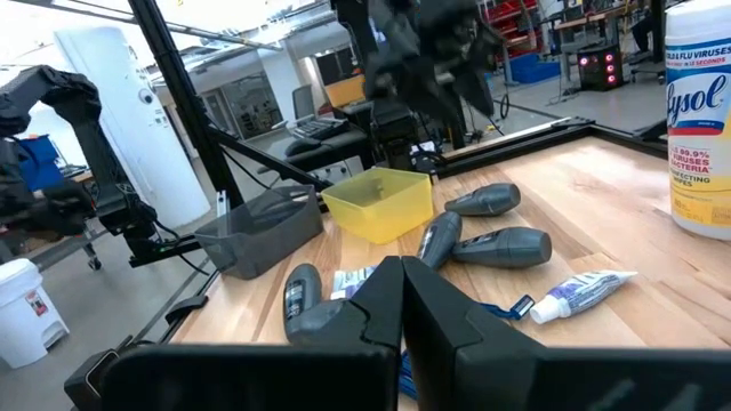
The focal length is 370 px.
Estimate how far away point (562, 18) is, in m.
5.045
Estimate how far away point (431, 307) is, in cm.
7.2
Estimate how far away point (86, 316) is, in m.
3.048
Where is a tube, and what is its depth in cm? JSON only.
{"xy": [575, 296], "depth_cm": 31.5}
